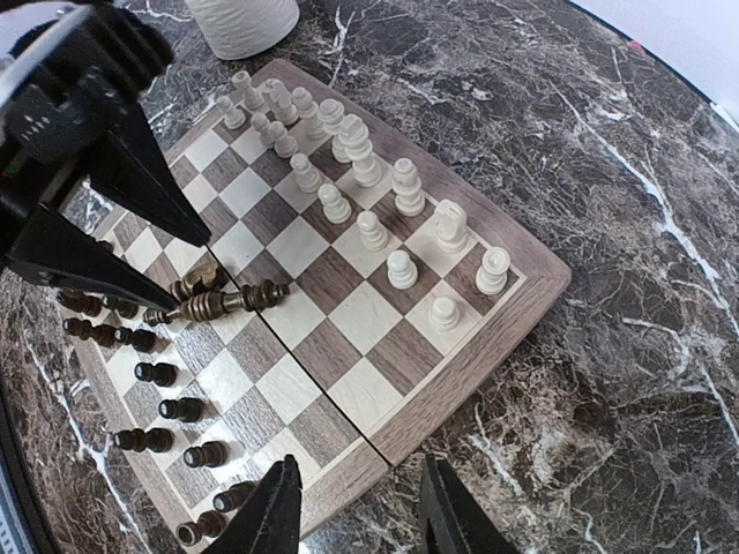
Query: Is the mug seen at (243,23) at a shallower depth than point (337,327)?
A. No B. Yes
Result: A
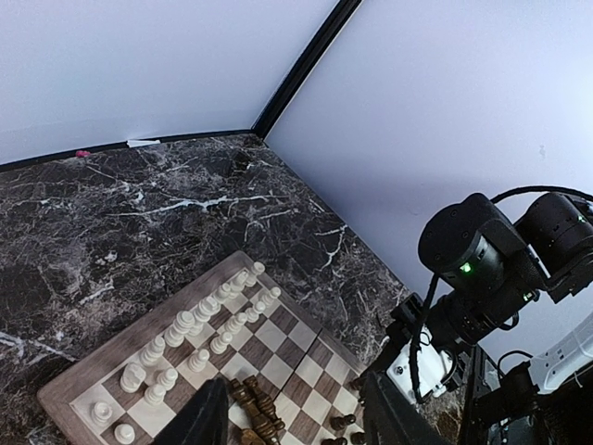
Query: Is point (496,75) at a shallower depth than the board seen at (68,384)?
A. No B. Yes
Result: A
